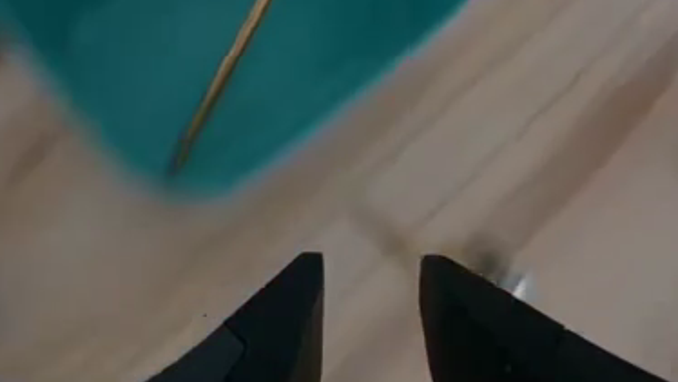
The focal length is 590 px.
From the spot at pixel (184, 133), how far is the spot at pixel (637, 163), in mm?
272 millimeters or so.
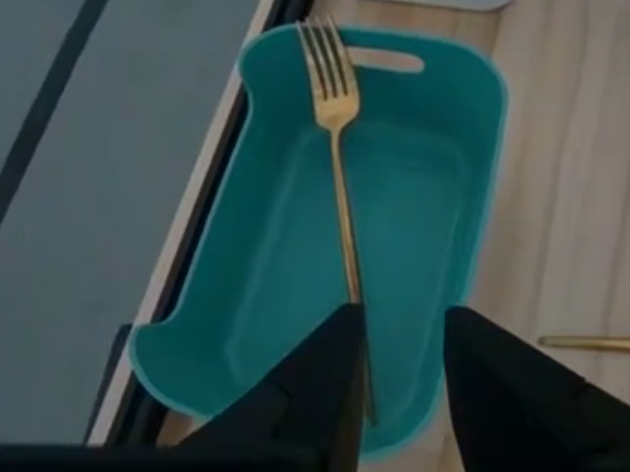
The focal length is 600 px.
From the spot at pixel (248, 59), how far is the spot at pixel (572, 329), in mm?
227 millimeters or so.
